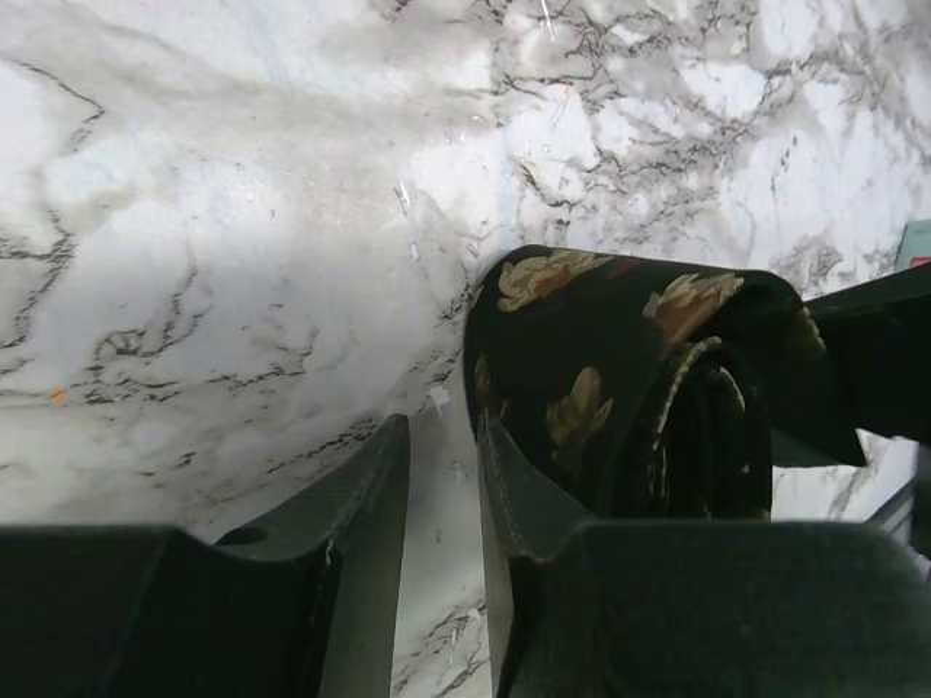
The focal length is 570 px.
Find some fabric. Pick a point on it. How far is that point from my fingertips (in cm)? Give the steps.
Where the fingertips would meet: pixel (444, 428), depth ≈ 14.9 cm
Fabric: pixel (637, 377), depth ≈ 12.4 cm
Ahead = object depth - fingertip depth = 12.4 - 14.9 = -2.5 cm
Right of the fingertips ≈ 4.3 cm
Down from the fingertips ≈ -1.4 cm
Total distance = sqrt(ahead^2 + right^2 + down^2) = sqrt((-2.5)^2 + 4.3^2 + (-1.4)^2) = 5.2 cm
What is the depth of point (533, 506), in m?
0.087
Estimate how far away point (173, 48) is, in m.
0.121
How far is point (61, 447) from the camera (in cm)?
11.5
